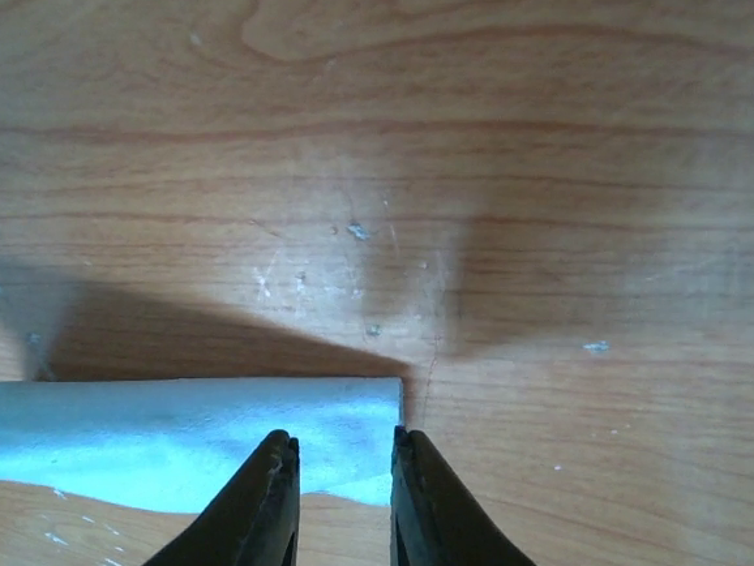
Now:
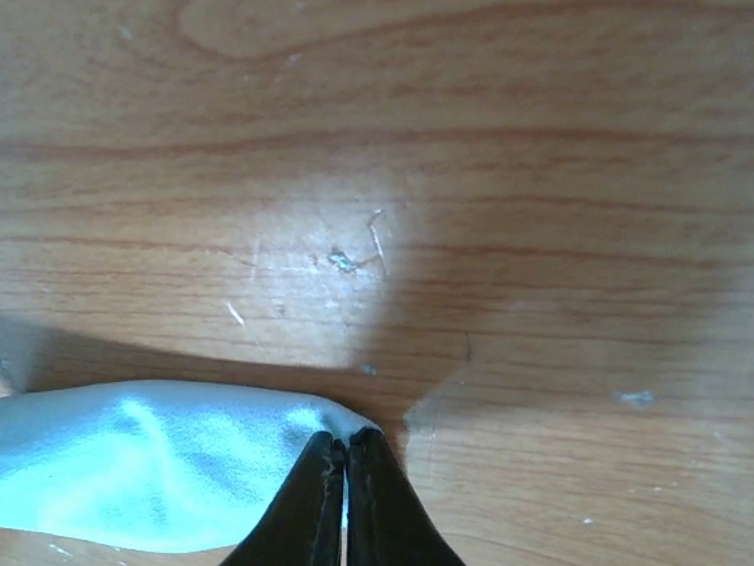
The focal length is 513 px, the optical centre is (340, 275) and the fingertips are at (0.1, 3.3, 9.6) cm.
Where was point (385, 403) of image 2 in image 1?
[388, 362]
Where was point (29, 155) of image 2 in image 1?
[93, 139]
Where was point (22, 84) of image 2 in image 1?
[97, 78]
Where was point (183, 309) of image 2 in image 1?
[215, 278]
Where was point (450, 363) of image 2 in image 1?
[444, 321]
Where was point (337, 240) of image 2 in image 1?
[355, 213]
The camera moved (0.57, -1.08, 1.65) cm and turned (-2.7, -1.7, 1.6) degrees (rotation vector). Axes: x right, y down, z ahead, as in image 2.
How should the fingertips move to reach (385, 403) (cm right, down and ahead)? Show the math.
Match in image 1: (388, 362)
Lens distortion: small
Corrected for the turn = (388, 362) rotated by (2.7, 1.7, -1.6) degrees = (405, 336)
Disparity in y = 336 - 403 = -67 px
Pixels from centre = 336 - 275 = 61 px
Depth = (focal length * move down - pixels from centre * move ahead) / disparity = (513 * (-1.08) - 61 * 1.65) / (-67) = (-554.04 - 100.65) / (-67) = -654.69 / (-67) = 9.8 cm
Right of the camera = (x - centre x) * depth / focal length = (385 - 340) * 9.8 / 513 = 0.9 cm
Down from the camera = (y - centre y) * depth / focal length = (403 - 275) * 9.8 / 513 = 2.4 cm
Offset = (right, down, depth) - fingertips = (0.9, 2.4, 9.8) - (0.1, 3.3, 9.6) = (0.8, -0.9, 0.2) cm
Would the fingertips close on that exact spot? maybe
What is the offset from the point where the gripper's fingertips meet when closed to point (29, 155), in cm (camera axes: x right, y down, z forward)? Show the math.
Match in image 1: (93, 139)
Lens distortion: small
Corrected for the turn = (93, 139) rotated by (2.7, 1.7, -1.6) degrees = (104, 122)
Disparity in x = 104 - 29 = 75 px
Pixels from centre = 104 - 340 = -236 px
Depth = (focal length * move right - pixels from centre * move ahead) / disparity = (513 * 0.57 - (-236) * 1.65) / 75 = (292.41 - (-389.4)) / 75 = 681.81 / 75 = 9.1 cm
Right of the camera = (x - centre x) * depth / focal length = (29 - 340) * 9.1 / 513 = -5.5 cm
Down from the camera = (y - centre y) * depth / focal length = (155 - 275) * 9.1 / 513 = -2.1 cm
Offset = (right, down, depth) - fingertips = (-5.5, -2.1, 9.1) - (0.1, 3.3, 9.6) = (-5.6, -5.4, -0.5) cm
Would the fingertips close on that exact spot? no
